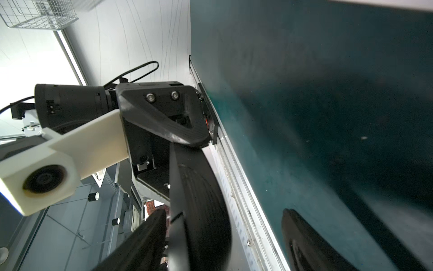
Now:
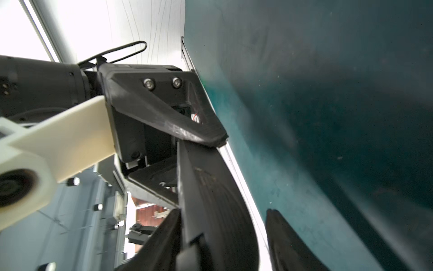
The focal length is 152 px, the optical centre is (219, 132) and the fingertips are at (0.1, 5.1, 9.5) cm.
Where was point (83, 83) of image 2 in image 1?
[106, 100]
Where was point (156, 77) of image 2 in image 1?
[157, 91]
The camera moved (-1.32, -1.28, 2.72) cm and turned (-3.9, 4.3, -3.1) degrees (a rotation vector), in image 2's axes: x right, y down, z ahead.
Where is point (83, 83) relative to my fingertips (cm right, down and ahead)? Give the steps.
In image 1: (106, 100)
Lens distortion: small
With the camera's turn undone = (106, 100) rotated by (3.9, -4.3, 3.1) degrees = (87, 80)
Disparity in x = 87 − 83 = 4 px, too small to triangulate
Depth ≈ 15.1 cm
Right of the camera ≈ -13.6 cm
Down from the camera ≈ -4.6 cm
From the fingertips = (right, down, depth) − fingertips = (-13.6, -4.6, 15.1) − (0.1, 5.1, 9.5) = (-13.7, -9.7, 5.6) cm
Between the fingers? no
